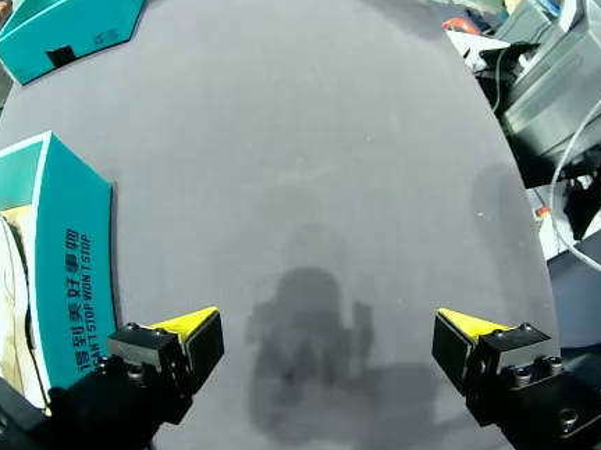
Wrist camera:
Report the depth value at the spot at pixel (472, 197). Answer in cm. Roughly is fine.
37
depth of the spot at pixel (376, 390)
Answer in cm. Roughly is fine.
30
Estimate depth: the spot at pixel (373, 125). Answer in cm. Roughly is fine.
38
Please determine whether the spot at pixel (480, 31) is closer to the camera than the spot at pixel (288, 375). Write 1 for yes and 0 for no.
0
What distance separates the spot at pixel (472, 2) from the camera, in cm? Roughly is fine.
173
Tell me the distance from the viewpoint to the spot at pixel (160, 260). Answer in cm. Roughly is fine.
32
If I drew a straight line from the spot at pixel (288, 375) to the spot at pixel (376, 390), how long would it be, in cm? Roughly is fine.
10
